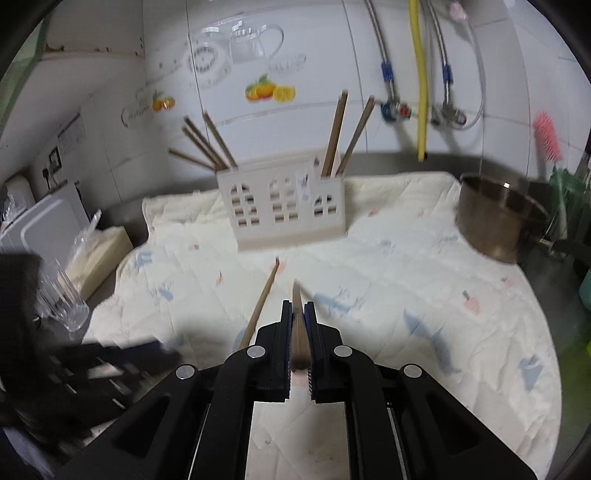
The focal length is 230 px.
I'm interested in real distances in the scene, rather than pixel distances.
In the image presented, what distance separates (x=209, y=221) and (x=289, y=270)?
254mm

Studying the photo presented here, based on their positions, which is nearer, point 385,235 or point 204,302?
point 204,302

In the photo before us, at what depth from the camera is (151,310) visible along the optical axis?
11.42 inches

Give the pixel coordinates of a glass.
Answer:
[63,295]

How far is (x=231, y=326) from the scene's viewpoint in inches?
10.01

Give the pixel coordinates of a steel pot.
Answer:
[499,218]

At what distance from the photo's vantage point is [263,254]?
373mm

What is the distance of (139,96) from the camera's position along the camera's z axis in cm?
35.1

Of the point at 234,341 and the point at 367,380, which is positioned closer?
the point at 367,380

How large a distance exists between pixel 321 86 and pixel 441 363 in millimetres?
485

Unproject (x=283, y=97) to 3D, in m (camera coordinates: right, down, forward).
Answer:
(-0.023, -0.306, 0.378)

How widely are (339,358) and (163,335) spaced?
0.268m

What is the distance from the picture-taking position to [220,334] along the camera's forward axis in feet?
0.804

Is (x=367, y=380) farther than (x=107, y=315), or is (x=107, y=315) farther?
(x=107, y=315)

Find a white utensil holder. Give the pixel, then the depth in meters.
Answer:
[286, 211], 0.347 meters

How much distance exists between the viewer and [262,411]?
0.535ft

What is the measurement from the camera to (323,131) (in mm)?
417

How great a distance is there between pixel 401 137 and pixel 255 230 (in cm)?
36.5

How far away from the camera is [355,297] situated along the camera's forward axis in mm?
264

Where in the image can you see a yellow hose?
(421, 73)

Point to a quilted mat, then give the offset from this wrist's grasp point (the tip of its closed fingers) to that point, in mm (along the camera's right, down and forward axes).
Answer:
[425,281], offset (169, 3, 131)

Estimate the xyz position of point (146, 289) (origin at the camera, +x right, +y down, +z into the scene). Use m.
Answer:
(-0.262, 0.067, 0.335)
